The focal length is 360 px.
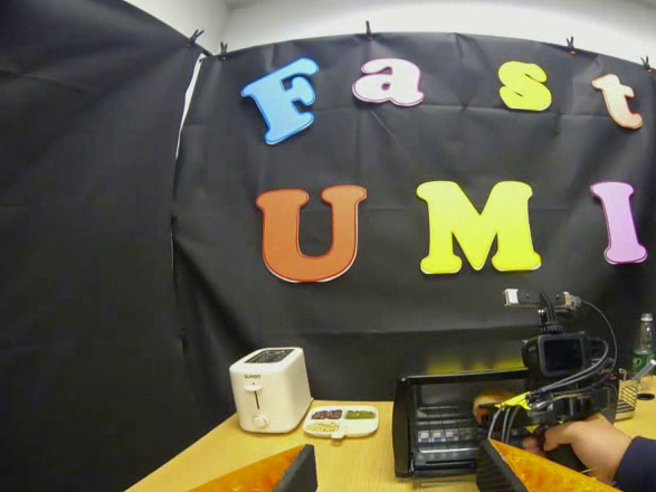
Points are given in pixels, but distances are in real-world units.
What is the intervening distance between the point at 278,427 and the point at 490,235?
727 millimetres

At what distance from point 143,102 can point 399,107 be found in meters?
0.75

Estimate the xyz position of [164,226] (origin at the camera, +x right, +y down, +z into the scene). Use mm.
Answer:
(-464, -76, 937)

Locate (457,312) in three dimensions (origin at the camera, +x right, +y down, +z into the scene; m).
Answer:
(0.323, 0.186, 0.835)

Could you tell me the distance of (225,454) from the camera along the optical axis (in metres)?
0.49

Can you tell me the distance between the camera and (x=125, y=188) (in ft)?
2.69

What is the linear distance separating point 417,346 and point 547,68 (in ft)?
3.70

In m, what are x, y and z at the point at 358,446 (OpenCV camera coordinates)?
(0.037, 0.384, 0.518)

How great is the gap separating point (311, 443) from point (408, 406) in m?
0.26

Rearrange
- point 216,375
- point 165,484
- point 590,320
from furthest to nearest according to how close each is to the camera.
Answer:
point 216,375 > point 590,320 > point 165,484

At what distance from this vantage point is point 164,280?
3.008 feet

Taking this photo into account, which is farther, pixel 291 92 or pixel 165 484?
pixel 291 92

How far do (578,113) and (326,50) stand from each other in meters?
0.85

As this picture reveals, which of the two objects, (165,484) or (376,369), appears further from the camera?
(376,369)

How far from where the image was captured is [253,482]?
100 millimetres

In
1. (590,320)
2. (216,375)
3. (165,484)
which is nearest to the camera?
(165,484)

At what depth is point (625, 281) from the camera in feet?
2.41

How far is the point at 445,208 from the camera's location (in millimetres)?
898

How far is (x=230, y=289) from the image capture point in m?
0.96

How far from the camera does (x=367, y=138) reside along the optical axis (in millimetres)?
978

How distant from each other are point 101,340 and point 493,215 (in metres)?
1.05

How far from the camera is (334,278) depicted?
919mm

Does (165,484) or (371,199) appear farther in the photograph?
(371,199)
